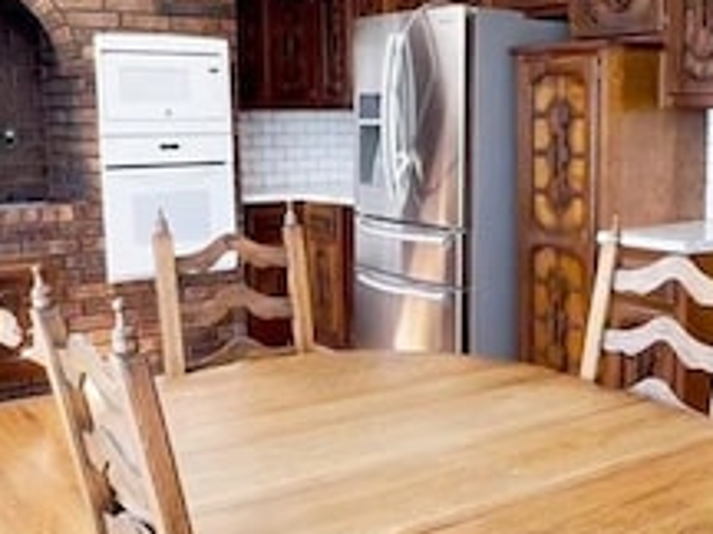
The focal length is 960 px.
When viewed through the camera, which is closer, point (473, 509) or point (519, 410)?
point (473, 509)

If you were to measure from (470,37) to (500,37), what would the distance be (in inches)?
6.5

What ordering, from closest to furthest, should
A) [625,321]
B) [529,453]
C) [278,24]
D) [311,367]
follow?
1. [529,453]
2. [311,367]
3. [625,321]
4. [278,24]

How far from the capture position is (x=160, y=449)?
116cm

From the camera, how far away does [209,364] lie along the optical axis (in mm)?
2391

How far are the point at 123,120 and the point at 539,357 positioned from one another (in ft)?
7.26

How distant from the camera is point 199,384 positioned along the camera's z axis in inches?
81.2

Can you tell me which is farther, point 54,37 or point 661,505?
point 54,37

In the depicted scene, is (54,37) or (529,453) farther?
(54,37)

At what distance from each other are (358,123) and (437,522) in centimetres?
340

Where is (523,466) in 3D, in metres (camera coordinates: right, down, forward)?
(0.28, 0.32, 1.55)

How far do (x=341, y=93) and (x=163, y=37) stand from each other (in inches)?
41.2

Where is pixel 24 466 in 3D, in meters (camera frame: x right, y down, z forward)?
(-1.22, 0.74, 3.71)

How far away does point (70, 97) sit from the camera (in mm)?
4637

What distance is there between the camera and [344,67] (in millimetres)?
5262

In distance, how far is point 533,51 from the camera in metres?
3.78

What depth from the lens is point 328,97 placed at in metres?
5.34

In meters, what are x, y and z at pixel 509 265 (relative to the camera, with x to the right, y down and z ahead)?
(0.66, -0.01, 4.02)

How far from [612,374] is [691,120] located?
107cm

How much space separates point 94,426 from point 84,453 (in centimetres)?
9

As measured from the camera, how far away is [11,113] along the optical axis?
4865 mm

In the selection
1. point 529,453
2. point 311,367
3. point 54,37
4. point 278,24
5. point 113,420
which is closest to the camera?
point 113,420

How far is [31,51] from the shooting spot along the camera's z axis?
4.87m
